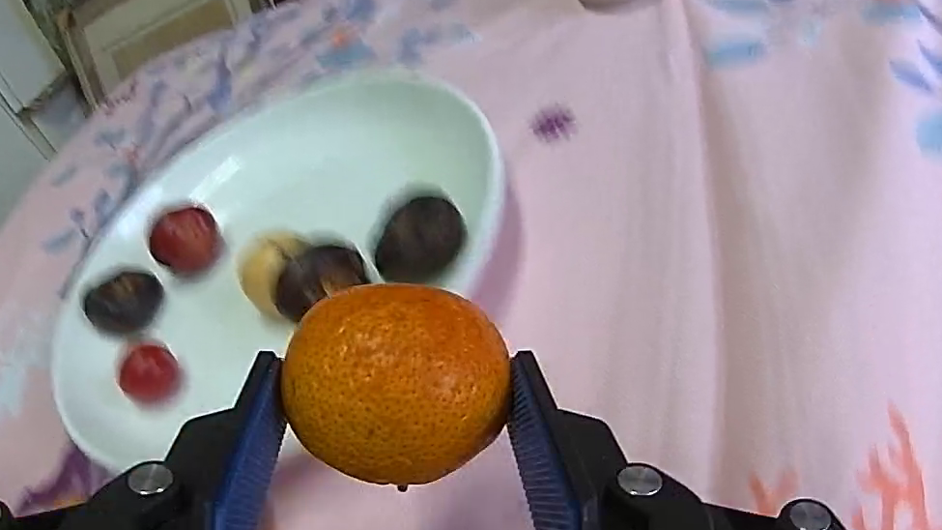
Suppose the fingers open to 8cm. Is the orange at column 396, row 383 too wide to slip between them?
No
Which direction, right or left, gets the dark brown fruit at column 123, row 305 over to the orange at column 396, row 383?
right
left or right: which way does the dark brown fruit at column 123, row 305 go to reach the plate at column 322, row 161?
right
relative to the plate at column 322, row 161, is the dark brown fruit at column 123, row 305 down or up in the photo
down
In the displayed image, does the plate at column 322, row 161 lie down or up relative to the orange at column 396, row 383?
up
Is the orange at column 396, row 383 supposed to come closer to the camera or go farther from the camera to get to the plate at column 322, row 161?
farther
